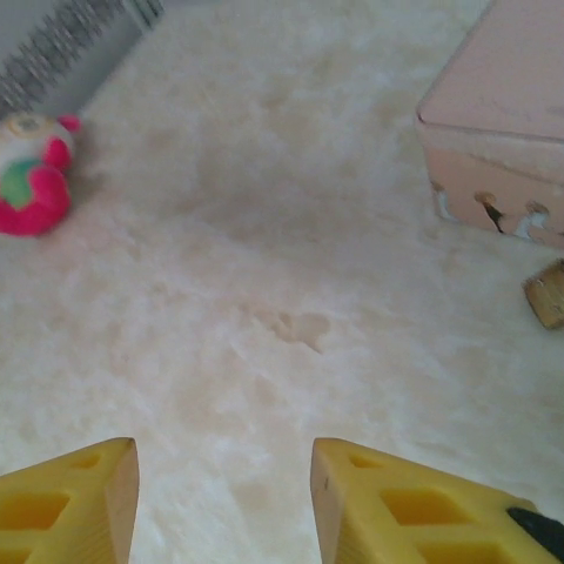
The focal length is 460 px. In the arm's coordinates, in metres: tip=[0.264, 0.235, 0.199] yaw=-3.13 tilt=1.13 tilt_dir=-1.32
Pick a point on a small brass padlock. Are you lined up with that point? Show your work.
Small brass padlock: pixel (563, 293)
Spot straight below the gripper: (396, 552)
Offset right in the image ≈ 0.113 m
Offset up in the image ≈ 0.110 m
Image right, in the arm's axes = (cos(yaw), sin(yaw)) = (cos(-3.13), sin(-3.13)) = (-1.000, -0.012)
Image up, in the arm's axes = (-sin(yaw), cos(yaw)) = (0.012, -1.000)
Move = offset right × image right + offset up × image up = 0.113 × (-1.000, -0.012) + 0.110 × (0.012, -1.000) = (-0.112, -0.111) m
Goal = tip + move = (0.264, 0.235) + (-0.112, -0.111) = (0.152, 0.124) m
Distance to move = √((-0.112)² + (-0.111)²) = 0.158 m
Lined up (within 0.02 m)? 0.158 ≥ 0.02, so no
